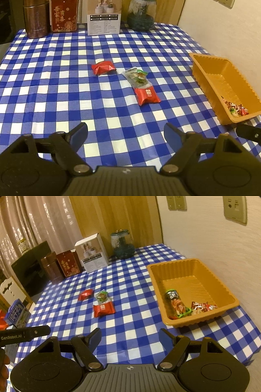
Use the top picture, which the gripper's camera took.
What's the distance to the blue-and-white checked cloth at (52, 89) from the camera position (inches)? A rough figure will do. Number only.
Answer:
14
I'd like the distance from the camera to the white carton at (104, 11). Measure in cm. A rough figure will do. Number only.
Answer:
52
